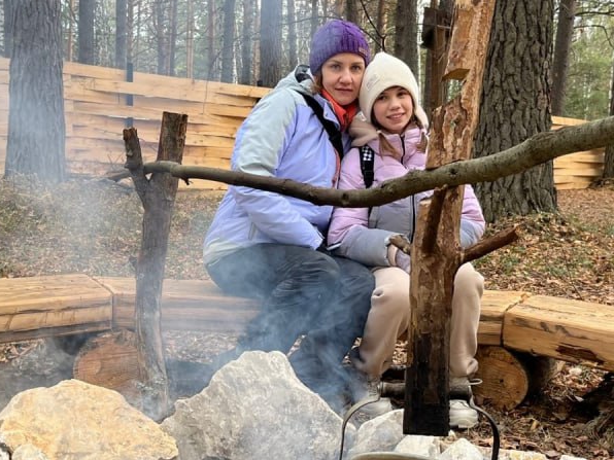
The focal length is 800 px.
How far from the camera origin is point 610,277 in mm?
6742

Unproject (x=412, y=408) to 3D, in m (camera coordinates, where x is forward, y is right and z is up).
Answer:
(3.23, 0.43, -0.72)

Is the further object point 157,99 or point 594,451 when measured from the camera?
point 157,99

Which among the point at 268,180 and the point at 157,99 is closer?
the point at 268,180

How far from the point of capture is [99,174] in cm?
1086

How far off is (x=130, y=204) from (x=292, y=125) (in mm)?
5225

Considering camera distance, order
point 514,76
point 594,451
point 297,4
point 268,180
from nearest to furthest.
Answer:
point 268,180, point 594,451, point 514,76, point 297,4

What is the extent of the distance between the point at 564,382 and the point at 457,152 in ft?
7.05

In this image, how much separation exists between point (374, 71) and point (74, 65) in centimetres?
841

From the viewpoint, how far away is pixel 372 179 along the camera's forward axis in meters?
4.13

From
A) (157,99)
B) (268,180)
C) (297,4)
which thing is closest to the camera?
(268,180)

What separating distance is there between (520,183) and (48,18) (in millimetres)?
5176

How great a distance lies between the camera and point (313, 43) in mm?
4106

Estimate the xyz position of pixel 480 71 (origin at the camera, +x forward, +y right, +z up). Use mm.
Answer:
(3394, 730, 663)

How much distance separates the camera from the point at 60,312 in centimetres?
391

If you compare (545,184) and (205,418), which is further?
(545,184)

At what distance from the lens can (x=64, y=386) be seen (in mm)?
3342

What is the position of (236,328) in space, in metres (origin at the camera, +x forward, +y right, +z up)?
(4.31, -0.38, -0.53)

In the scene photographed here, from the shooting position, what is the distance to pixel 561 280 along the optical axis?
6649mm

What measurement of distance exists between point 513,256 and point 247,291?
356cm

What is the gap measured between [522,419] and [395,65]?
1973mm

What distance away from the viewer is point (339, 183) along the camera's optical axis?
4.16 m

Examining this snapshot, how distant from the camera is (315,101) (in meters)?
4.16
